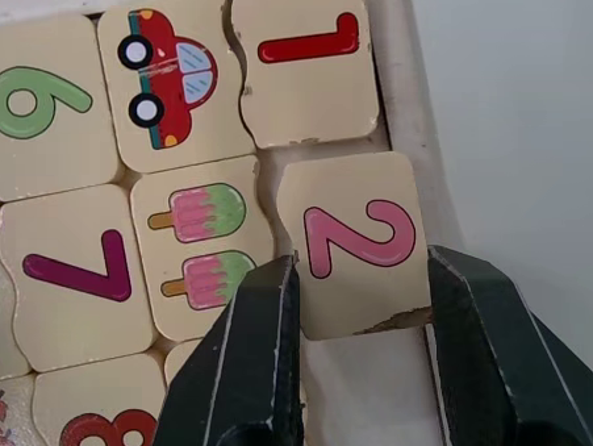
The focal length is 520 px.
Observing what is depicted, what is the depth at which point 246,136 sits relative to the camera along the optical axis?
108 mm

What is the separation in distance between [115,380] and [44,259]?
29 mm

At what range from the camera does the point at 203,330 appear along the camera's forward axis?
0.108 metres

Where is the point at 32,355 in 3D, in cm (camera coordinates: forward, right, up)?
(10.7, -5.5, -2.8)

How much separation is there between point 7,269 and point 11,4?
2.19 inches

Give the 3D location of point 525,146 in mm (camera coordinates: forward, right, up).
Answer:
(113, 51, 17)

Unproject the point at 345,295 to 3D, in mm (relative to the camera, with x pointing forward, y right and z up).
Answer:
(97, 9, -14)

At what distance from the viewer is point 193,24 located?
0.108 metres

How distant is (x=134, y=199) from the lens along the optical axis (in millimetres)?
108

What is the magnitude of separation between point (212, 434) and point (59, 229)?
0.216 ft

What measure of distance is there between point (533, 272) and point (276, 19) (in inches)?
3.07

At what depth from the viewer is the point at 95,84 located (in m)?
0.108

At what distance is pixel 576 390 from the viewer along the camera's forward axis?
6.3cm

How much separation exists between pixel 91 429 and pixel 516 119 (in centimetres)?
11.3

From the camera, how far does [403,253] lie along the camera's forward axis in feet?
0.319

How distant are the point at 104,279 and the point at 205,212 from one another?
0.025 m

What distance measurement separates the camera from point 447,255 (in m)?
0.094

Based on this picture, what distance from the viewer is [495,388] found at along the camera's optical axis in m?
0.065
